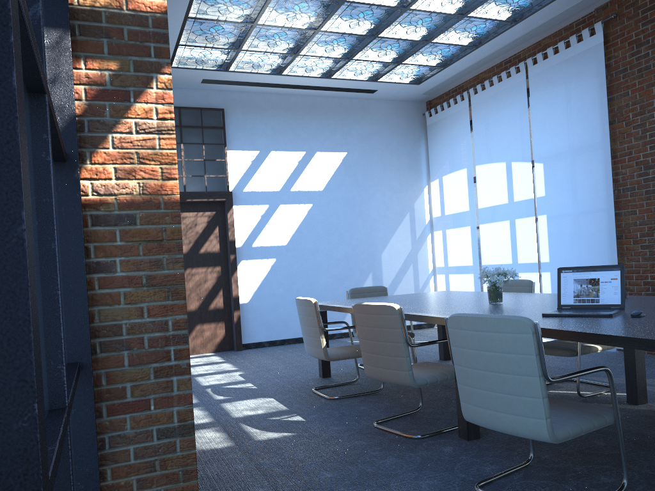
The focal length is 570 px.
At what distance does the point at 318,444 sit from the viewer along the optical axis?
3.81 metres

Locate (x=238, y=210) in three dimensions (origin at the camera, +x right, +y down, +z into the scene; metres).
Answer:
(-1.38, -0.90, 8.75)

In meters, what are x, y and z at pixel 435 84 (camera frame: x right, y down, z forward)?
(1.73, -2.95, 9.07)

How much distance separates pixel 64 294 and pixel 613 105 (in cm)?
634

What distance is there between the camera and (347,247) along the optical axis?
9.43 meters

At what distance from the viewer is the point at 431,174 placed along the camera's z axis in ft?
32.5

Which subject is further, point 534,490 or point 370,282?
point 370,282

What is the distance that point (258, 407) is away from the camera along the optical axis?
4.96 meters

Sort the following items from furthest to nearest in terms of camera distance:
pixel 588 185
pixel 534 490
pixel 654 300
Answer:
1. pixel 588 185
2. pixel 654 300
3. pixel 534 490

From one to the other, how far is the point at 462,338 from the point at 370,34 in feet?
17.4

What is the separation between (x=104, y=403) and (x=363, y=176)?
767 cm

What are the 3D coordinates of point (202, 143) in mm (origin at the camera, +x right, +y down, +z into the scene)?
(-1878, -1872, 8511)

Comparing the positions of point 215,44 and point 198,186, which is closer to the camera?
point 215,44

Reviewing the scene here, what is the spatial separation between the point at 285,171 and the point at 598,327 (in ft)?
22.4

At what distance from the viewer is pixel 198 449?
388 cm

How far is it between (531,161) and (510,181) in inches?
18.7

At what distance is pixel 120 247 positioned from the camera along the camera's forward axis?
239 cm

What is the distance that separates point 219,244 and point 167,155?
629 cm

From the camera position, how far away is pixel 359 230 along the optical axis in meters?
9.52

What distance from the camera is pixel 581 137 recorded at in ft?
22.4

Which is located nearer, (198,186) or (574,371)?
(574,371)

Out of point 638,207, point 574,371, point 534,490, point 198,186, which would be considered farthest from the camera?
point 198,186

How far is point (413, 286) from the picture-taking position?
987 centimetres
